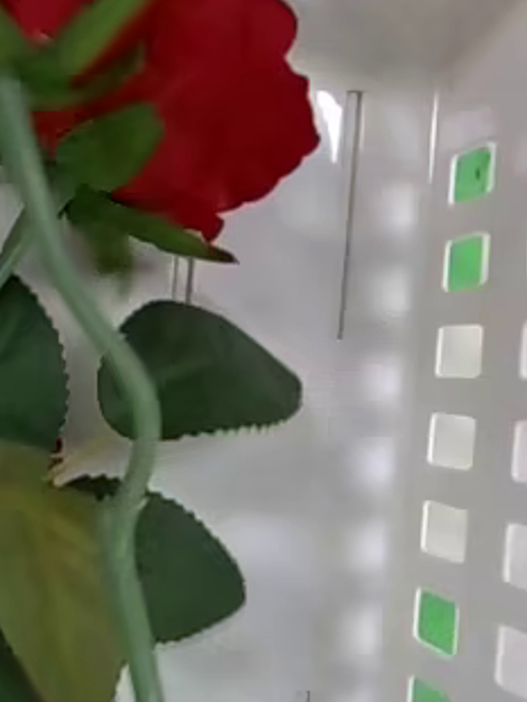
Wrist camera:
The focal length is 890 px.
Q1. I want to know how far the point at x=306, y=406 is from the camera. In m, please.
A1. 0.266 metres

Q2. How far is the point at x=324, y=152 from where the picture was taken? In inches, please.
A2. 10.6 inches

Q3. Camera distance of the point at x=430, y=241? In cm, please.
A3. 27.5 centimetres

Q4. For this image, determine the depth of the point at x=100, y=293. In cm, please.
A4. 24.8 centimetres

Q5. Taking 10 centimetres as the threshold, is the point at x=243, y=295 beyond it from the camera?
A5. Yep

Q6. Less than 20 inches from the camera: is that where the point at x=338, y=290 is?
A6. Yep

